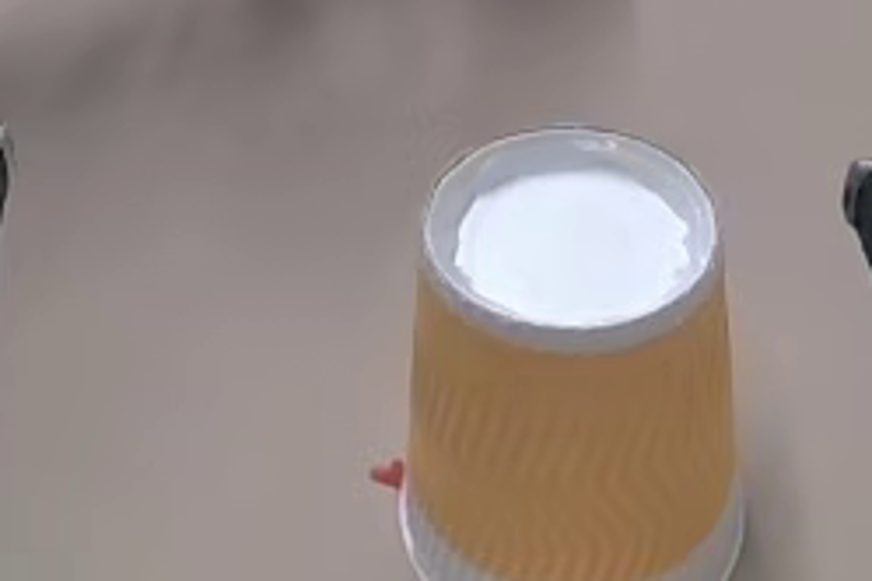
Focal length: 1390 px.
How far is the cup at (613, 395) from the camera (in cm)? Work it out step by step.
Physical span ≈ 5.7 cm
Endpoints: (414, 395), (730, 395)
Apparent span = 730 - 414 = 316 px
Distance from the camera = focal length × physical span / apparent span = 1390 × 5.7 / 316 = 25.1 cm
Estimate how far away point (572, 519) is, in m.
0.246
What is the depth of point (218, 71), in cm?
42.5
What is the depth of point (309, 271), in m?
0.354
